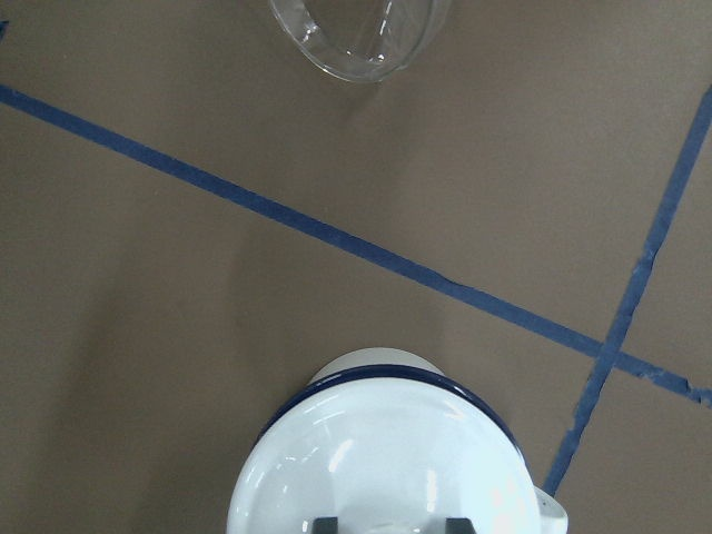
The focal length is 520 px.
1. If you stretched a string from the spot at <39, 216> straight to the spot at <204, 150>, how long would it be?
4.0 inches
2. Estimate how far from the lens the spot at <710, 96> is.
11.3 inches
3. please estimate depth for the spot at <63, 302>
11.5 inches
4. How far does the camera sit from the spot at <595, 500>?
11.3 inches
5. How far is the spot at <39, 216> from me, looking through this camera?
11.5 inches
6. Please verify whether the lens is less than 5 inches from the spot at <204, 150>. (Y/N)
N
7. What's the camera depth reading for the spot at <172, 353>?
11.5 inches
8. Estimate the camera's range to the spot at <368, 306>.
11.4 inches
